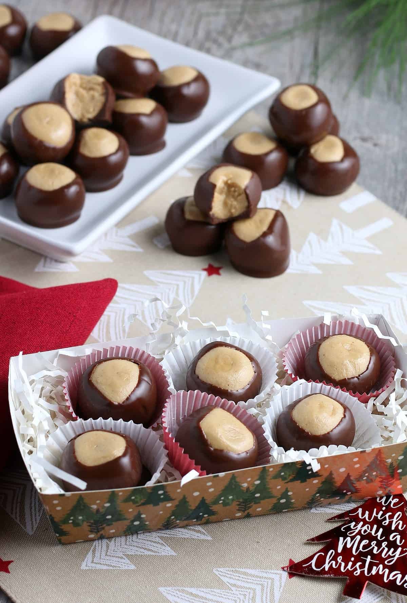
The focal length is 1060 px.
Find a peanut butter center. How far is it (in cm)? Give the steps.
Location: (225, 368)
Opposite edges: (196, 362), (254, 374)
Size in pixels = sqrt((254 - 196)^2 + (374 - 362)^2) = 59 px
Actual size ≈ 2.3 cm
Distance from the camera = focal length * actual size / size in pixels = 1060 * 2.3 / 59 = 41.3 cm
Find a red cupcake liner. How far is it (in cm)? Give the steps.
Location: (339, 328)
Opposite edges: (286, 345), (395, 362)
Size in pixels = sqrt((395 - 286)^2 + (362 - 345)^2) = 110 px
Actual size ≈ 4.6 cm
Distance from the camera = focal length * actual size / size in pixels = 1060 * 4.6 / 110 = 44.3 cm
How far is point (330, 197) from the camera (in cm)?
58.2
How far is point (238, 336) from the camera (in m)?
0.440
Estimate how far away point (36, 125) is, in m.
0.529
